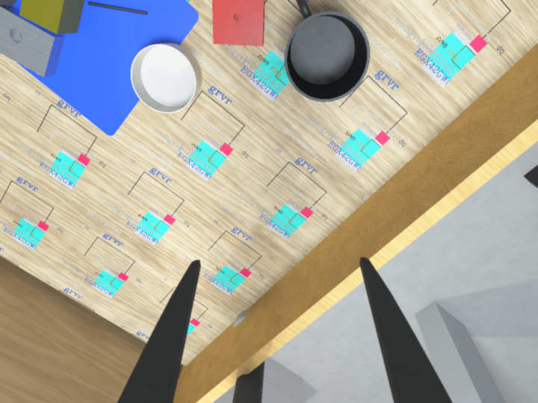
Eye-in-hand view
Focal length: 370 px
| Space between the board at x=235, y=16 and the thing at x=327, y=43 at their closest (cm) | 3.4cm |
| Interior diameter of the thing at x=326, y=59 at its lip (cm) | 8.7cm |
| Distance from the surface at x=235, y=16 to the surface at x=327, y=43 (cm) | 12.6cm |
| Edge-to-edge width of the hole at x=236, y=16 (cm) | 0.8cm |
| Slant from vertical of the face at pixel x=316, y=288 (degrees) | 0 deg |
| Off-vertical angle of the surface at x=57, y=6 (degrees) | 89 deg |
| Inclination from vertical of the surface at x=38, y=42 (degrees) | 90 deg |
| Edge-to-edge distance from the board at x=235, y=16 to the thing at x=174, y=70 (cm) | 3.3cm |
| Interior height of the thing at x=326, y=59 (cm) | 9.6cm |
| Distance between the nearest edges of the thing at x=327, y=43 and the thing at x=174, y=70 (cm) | 12.2cm |
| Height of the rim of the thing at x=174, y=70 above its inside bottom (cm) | 3.0cm |
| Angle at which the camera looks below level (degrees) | 63 deg |
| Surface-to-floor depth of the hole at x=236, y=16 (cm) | 0.8cm |
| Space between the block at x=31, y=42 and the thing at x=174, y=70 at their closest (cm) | 11.0cm |
